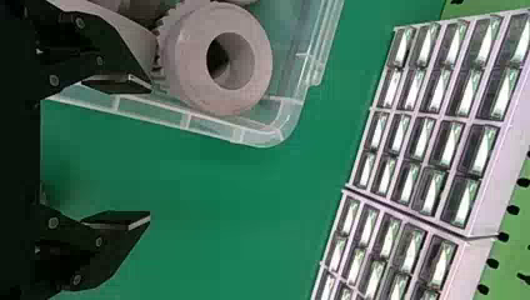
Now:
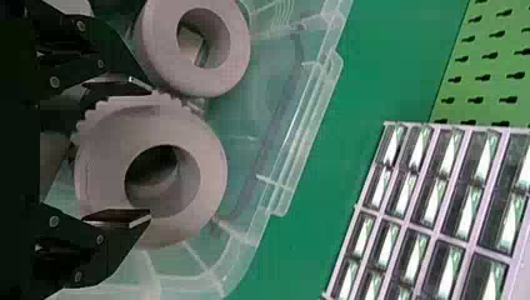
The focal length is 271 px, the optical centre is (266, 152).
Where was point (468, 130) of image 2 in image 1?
[472, 21]
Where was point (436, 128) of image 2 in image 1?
[443, 23]
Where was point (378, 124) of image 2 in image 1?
[387, 33]
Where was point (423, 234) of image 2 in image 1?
[430, 118]
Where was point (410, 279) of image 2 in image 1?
[419, 156]
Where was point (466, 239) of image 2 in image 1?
[466, 115]
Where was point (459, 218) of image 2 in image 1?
[460, 99]
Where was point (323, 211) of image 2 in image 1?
[342, 113]
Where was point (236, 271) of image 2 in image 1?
[289, 123]
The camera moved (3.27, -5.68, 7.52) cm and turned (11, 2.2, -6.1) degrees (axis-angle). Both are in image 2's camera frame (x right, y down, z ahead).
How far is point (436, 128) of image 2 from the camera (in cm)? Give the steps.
Same point in image 1: (443, 23)
Lens distortion: small
Without the rotation = (443, 23) rotated by (-11, -2.2, 6.1) degrees = (427, 101)
Disparity in y = 101 - 128 = -27 px
Pixels from centre = 101 - 152 = -51 px
Depth = (focal length · move down - pixels from centre · move ahead) / disparity = (271 · (-5.68) - (-51) · 7.52) / (-27) = (-1539.28 - (-383.52)) / (-27) = -1155.76 / (-27) = 42.8 cm
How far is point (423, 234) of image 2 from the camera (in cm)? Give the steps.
Same point in image 1: (430, 118)
Lens distortion: small
Without the rotation = (430, 118) rotated by (-11, -2.2, 6.1) degrees = (416, 187)
Disparity in y = 187 - 234 = -47 px
Pixels from centre = 187 - 152 = 35 px
Depth = (focal length · move down - pixels from centre · move ahead) / disparity = (271 · (-5.68) - 35 · 7.52) / (-47) = (-1539.28 - 263.2) / (-47) = -1802.48 / (-47) = 38.4 cm
